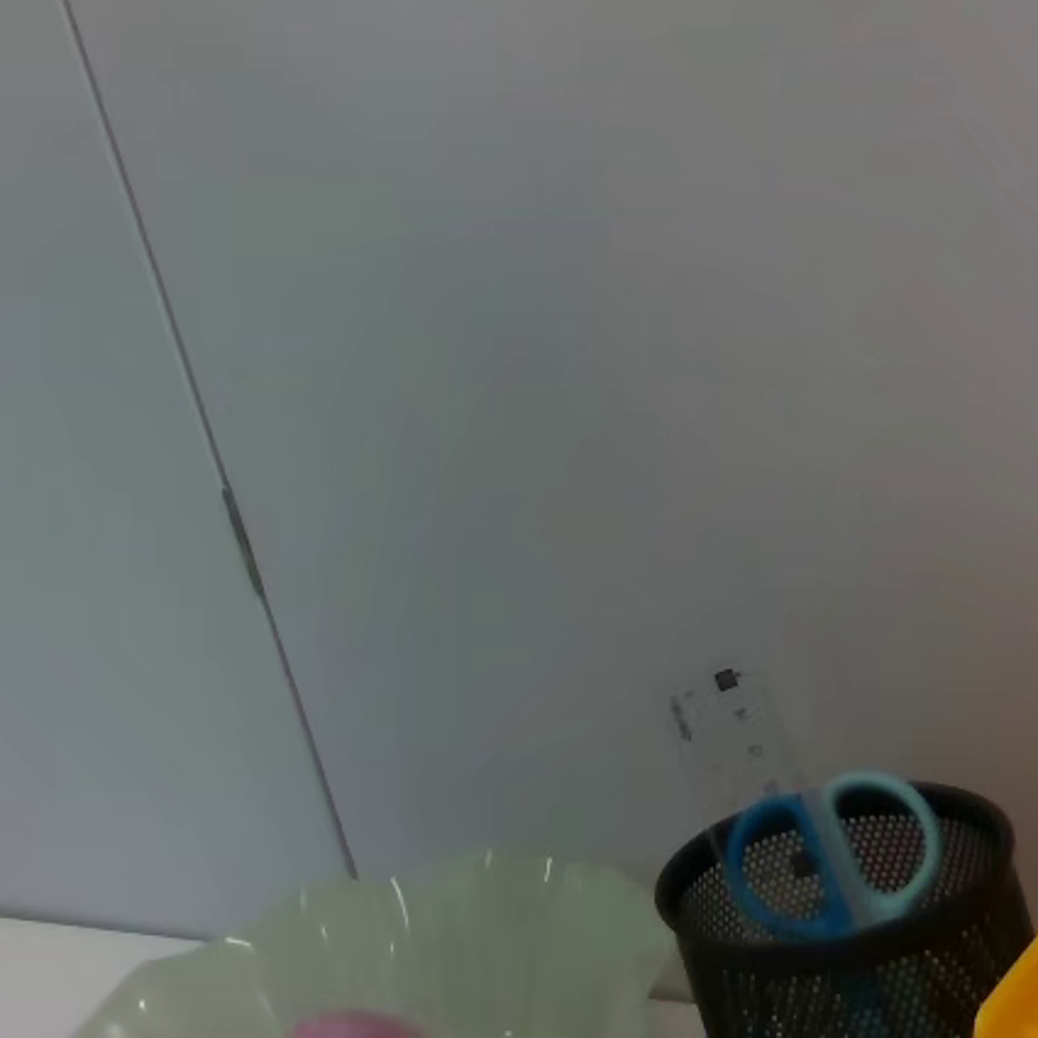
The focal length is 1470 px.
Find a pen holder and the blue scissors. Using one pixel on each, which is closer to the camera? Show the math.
Pen holder: pixel (912, 975), depth ~ 31.3 cm
Blue scissors: pixel (853, 904), depth ~ 35.5 cm
Depths: 31.3 < 35.5
Answer: pen holder
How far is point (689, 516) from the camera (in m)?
0.461
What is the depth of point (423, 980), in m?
0.541
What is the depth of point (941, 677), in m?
0.420
